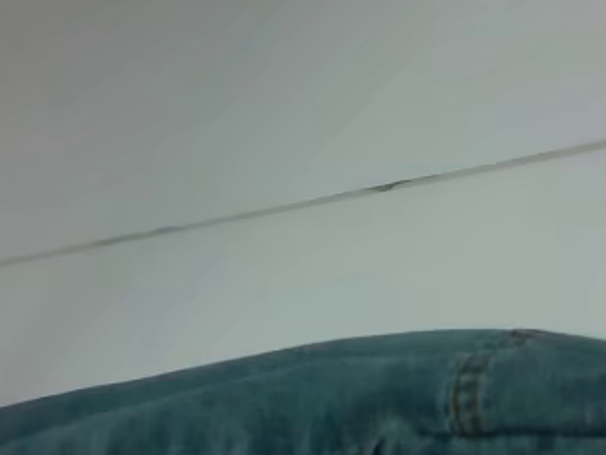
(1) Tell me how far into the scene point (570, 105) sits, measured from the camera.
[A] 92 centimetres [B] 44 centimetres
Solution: B
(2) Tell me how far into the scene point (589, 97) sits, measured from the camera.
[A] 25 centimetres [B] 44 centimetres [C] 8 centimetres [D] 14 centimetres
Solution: B
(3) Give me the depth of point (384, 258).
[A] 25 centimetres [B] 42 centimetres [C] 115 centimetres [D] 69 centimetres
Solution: B
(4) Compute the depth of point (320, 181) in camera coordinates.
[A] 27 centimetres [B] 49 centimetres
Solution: B
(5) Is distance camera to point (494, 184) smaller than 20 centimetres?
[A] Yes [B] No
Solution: B
